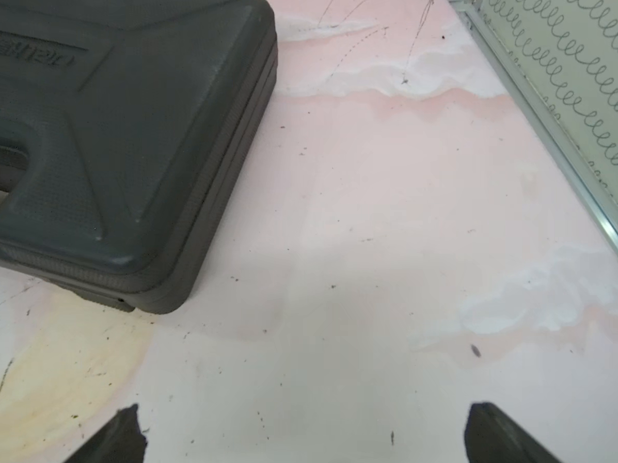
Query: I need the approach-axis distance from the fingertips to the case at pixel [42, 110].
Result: 10.6 cm
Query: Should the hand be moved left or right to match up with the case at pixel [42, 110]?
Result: Left
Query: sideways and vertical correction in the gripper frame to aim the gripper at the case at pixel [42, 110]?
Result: Left by 12.4 cm; up by 6.0 cm
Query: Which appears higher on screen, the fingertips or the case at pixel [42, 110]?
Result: The case at pixel [42, 110]
